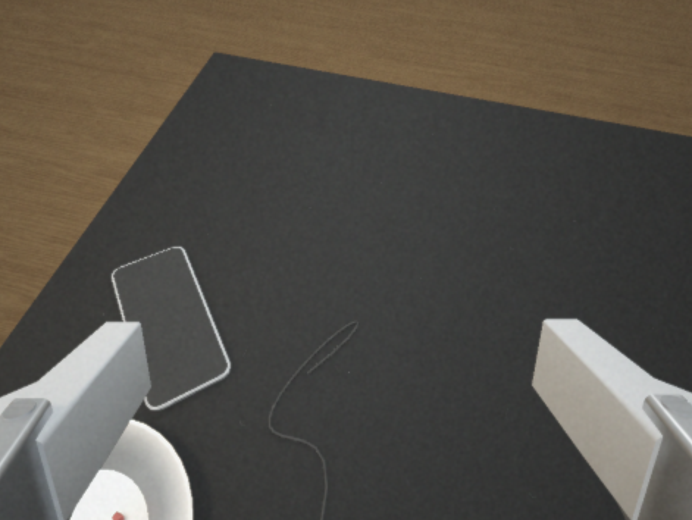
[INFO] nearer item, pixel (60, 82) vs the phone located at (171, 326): phone located at (171, 326)
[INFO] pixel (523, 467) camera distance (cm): 37
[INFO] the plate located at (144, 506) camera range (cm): 32
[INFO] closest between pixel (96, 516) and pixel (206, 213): pixel (96, 516)
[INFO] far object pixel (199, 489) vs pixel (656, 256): pixel (656, 256)
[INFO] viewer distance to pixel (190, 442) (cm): 35
